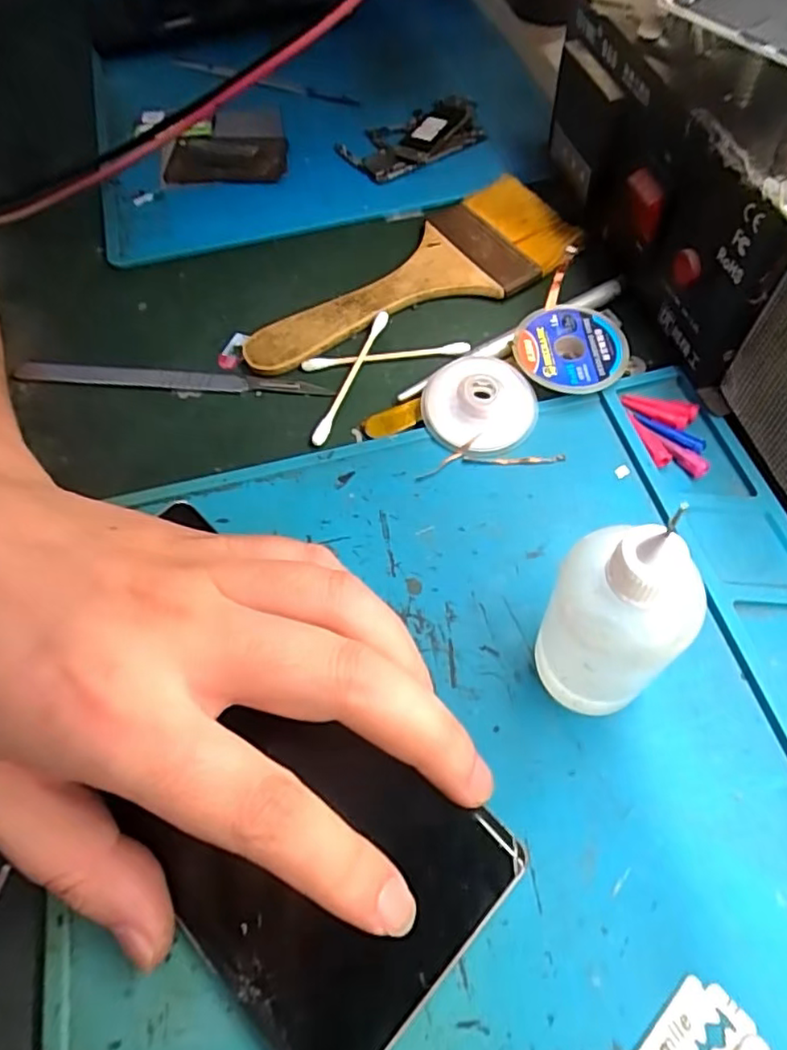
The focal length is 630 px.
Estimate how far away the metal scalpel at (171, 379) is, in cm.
26.3
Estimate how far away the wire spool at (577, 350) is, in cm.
25.8
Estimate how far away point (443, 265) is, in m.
0.28
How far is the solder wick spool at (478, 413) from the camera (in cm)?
24.5
